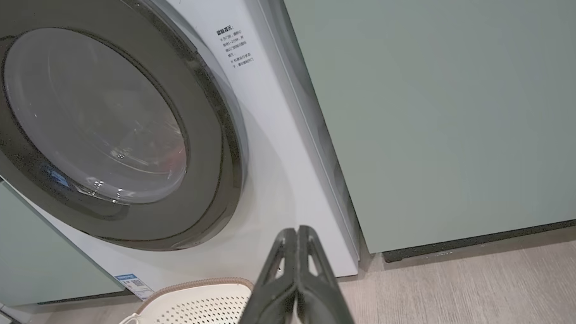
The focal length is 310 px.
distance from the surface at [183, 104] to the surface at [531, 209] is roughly 568 mm
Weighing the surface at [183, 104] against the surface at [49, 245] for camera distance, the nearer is the surface at [183, 104].
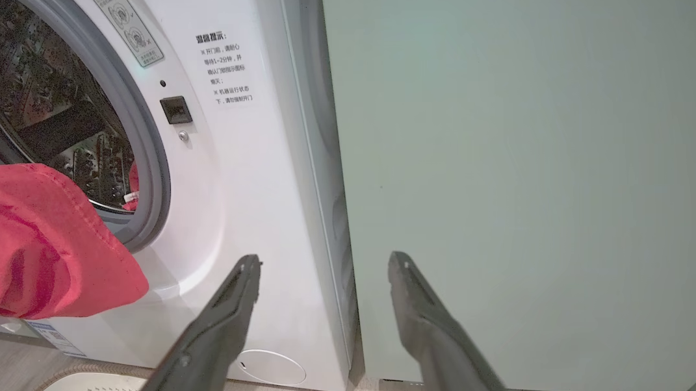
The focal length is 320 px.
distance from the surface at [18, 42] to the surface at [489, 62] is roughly 687 mm
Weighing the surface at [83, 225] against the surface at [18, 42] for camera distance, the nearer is the surface at [83, 225].
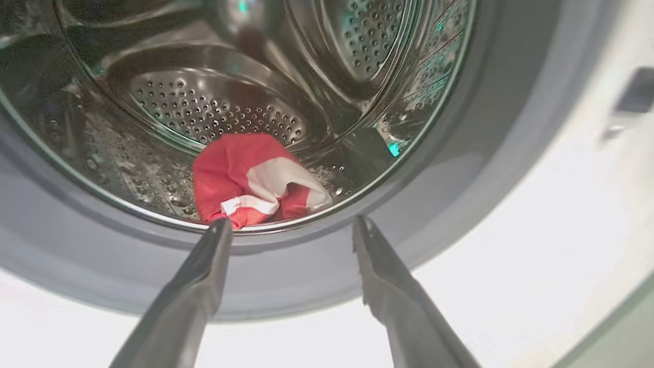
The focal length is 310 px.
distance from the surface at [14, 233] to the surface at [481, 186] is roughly 255 mm
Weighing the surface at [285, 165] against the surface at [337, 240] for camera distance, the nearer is the surface at [337, 240].
